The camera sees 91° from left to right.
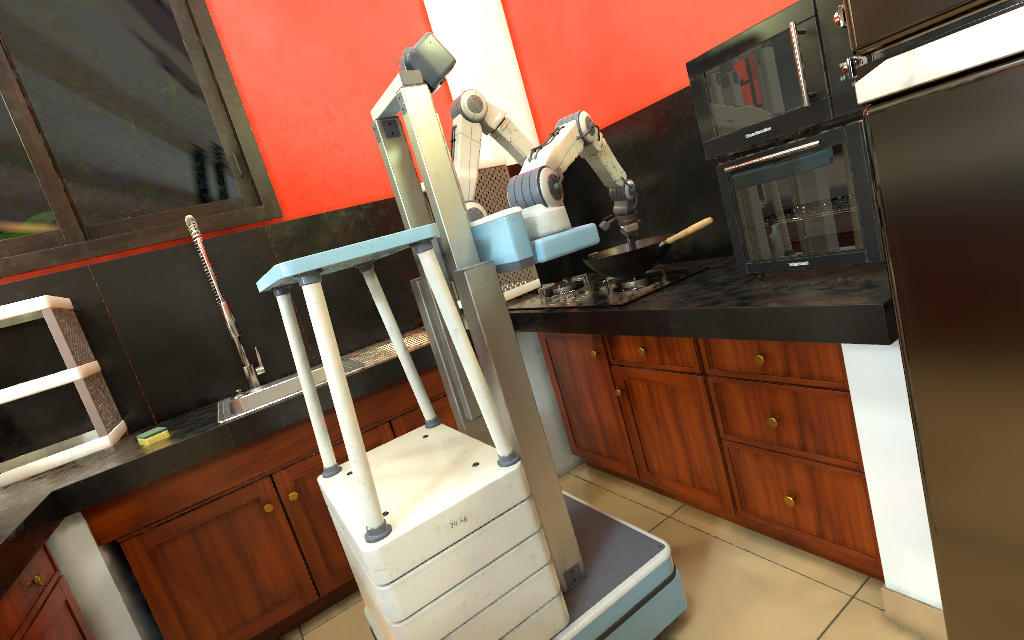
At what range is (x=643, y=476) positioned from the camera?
6.006 feet

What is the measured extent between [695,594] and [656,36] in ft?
5.99

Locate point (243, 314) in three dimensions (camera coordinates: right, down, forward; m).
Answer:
(-1.088, -0.022, 2.027)

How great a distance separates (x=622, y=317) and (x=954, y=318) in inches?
30.95

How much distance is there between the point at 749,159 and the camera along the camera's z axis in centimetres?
124.4

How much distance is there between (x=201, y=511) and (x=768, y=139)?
1892mm

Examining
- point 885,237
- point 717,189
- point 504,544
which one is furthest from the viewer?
point 717,189

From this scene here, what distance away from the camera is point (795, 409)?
1.24 meters

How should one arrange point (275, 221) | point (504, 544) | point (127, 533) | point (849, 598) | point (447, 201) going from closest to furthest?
point (504, 544) < point (447, 201) < point (849, 598) < point (127, 533) < point (275, 221)

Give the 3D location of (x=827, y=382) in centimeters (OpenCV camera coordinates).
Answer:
(71.7, 14.2, 113.8)

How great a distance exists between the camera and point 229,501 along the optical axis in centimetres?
158.2

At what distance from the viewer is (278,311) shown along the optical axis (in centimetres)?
209.2

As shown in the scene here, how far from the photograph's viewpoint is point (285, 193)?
211.6 cm

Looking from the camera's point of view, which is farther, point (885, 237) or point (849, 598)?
point (849, 598)

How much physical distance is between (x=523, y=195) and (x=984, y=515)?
1014mm

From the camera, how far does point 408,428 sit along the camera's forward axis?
188.6 cm

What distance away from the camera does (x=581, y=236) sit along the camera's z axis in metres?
1.12

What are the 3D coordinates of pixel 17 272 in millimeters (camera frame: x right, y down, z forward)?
(-1660, -159, 1679)

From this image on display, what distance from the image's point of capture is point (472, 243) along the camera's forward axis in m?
1.15

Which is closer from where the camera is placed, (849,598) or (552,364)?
(849,598)

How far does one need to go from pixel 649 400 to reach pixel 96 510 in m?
1.68

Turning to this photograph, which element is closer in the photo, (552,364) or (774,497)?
(774,497)

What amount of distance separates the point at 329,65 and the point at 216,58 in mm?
438
